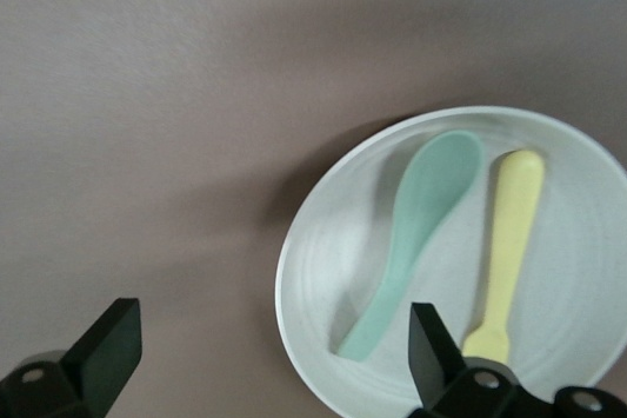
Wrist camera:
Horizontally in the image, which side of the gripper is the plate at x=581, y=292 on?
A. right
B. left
A.
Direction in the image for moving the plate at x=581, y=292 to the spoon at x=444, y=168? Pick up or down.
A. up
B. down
A.
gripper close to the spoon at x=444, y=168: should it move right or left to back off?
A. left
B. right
A.
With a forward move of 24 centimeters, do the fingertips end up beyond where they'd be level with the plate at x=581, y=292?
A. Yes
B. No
A.
